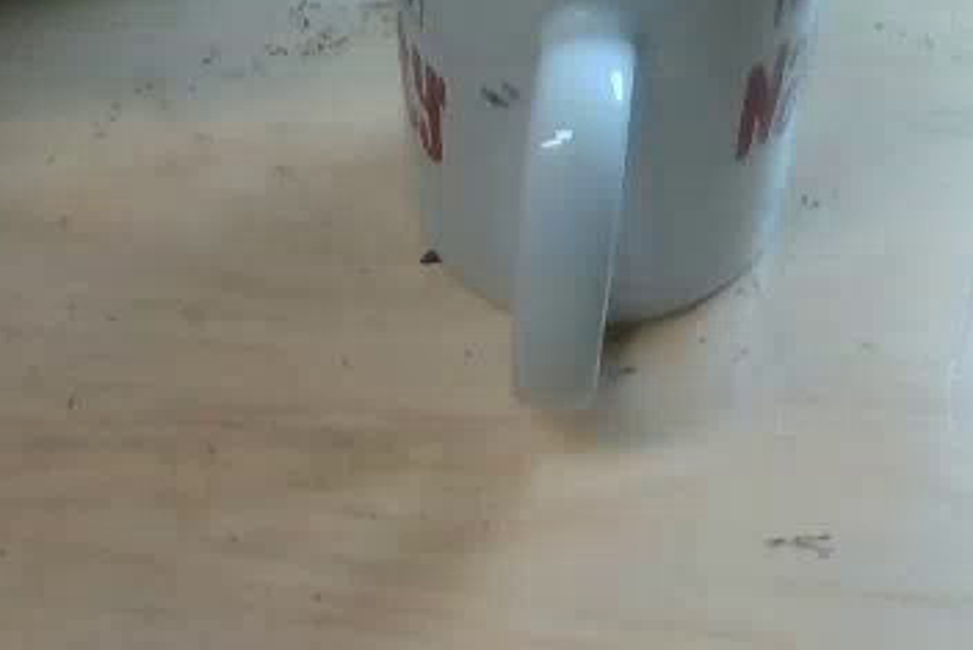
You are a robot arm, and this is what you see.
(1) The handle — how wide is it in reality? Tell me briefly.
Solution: Best guess: 0.6 in.
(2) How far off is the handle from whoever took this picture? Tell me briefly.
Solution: 10.8 in, roughly.
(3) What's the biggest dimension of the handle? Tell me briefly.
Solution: I make the handle about 2.8 in.
